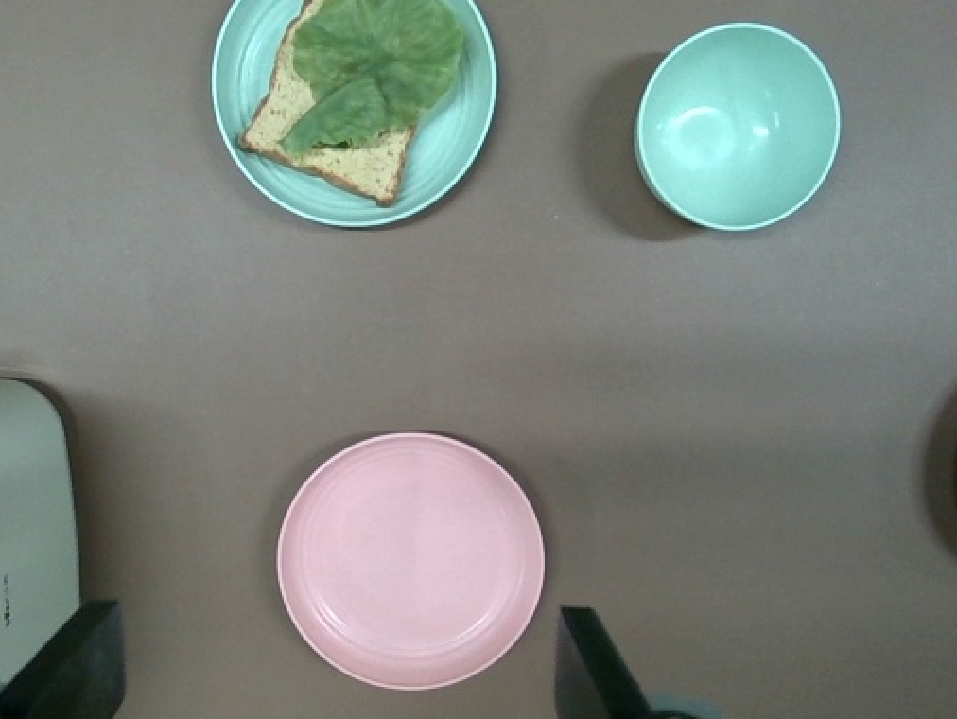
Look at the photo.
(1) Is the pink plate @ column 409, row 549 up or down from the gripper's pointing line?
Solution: down
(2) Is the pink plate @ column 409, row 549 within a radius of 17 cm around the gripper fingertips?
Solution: nope
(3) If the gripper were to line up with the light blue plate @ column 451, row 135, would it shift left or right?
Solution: right
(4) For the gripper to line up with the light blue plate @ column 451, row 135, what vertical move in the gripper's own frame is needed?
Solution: 19.7 cm up
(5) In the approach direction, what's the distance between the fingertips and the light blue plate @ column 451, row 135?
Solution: 37.9 cm
